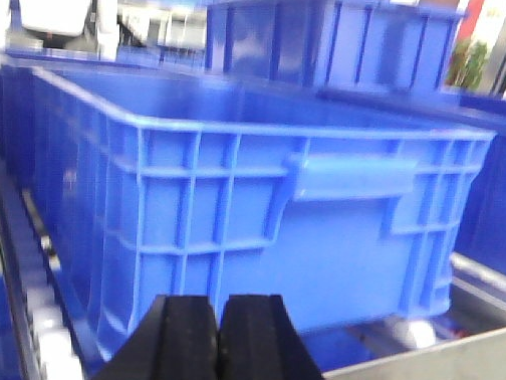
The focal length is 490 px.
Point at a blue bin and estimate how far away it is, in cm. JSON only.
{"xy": [359, 41], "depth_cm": 85.8}
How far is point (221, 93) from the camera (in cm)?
75.0
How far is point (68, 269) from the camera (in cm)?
43.9
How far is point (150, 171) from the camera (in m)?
0.288
